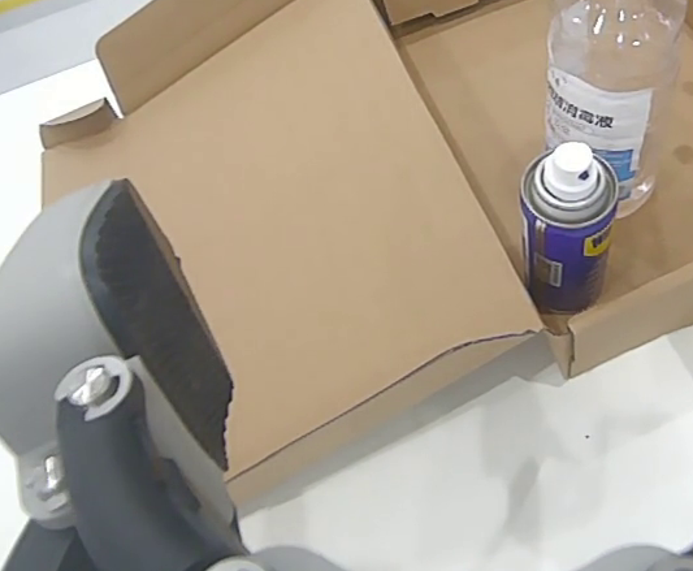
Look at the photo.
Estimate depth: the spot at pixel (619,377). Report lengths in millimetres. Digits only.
313
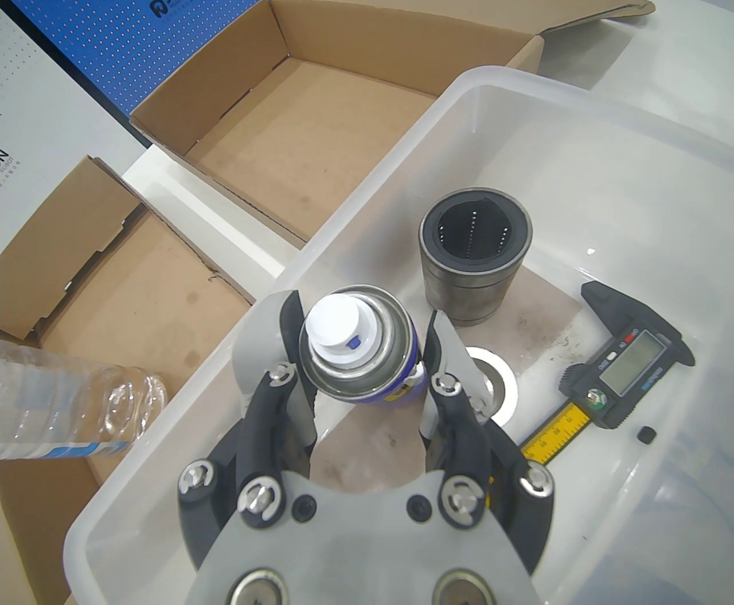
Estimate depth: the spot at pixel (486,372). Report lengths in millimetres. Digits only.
165
